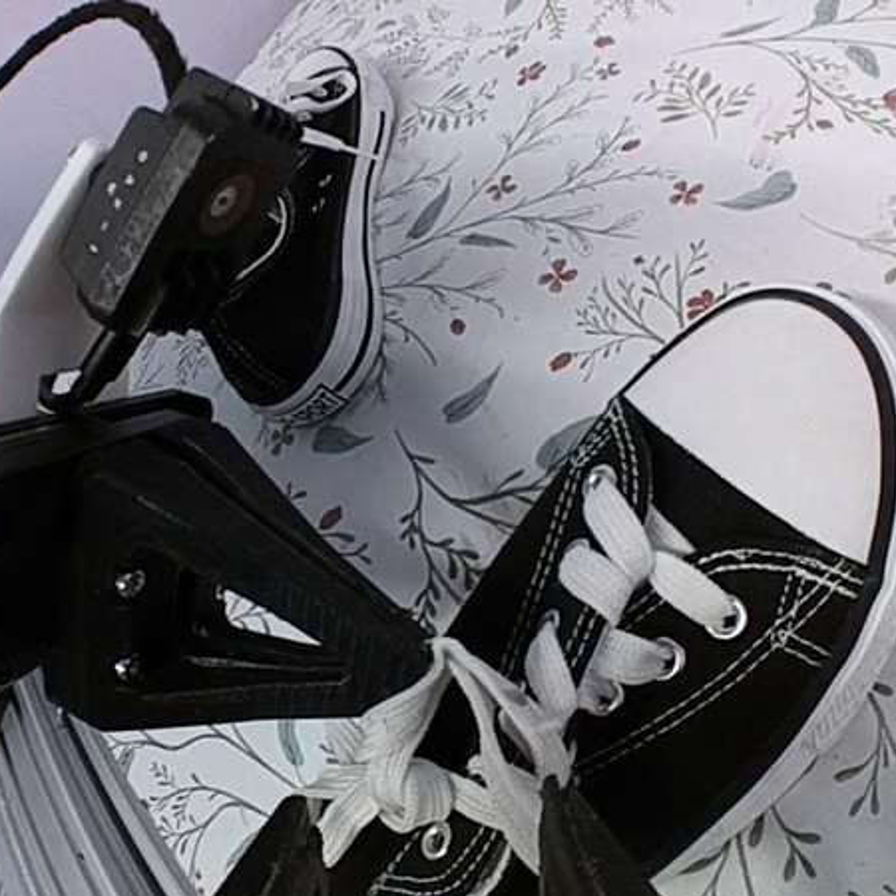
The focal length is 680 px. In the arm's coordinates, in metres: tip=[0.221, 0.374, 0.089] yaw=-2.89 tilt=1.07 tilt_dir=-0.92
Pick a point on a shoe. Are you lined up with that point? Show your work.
Shoe: at (295, 337)
Going straight down, the gripper lands at: (524, 816)
Error right in the picture: about -0.085 m
Error up in the picture: about 0.162 m
Picture right, in the arm's axes = (cos(yaw), sin(yaw)) = (cos(-2.89), sin(-2.89)) = (-0.969, -0.249)
Picture up, in the arm's axes = (-sin(yaw), cos(yaw)) = (0.249, -0.969)
Move = error right * picture right + error up * picture up = -0.085 * (-0.969, -0.249) + 0.162 * (0.249, -0.969) = (0.123, -0.136) m
Target = tip + move = (0.221, 0.374) + (0.123, -0.136) = (0.344, 0.238) m
Length of the move = sqrt(0.123^2 + (-0.136)^2) = 0.183 m
Lined up (within 0.02 m)? 0.183 >= 0.02, so no
